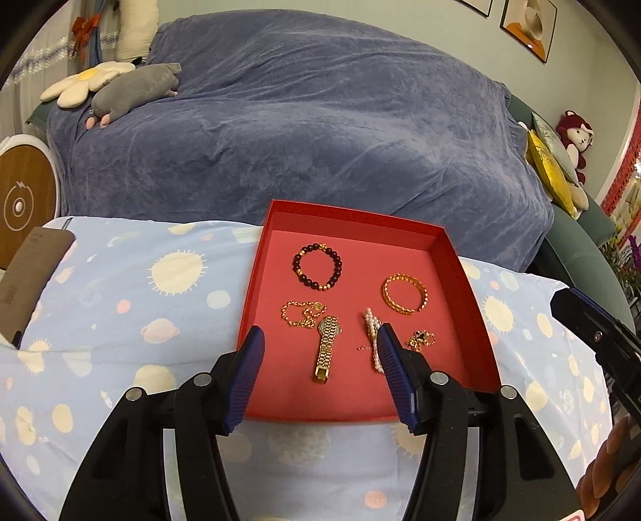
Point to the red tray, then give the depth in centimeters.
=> (461, 281), 26.8 cm
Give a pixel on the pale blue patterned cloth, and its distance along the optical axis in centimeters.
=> (140, 301), 21.6 cm
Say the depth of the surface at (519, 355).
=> roughly 25.7 cm
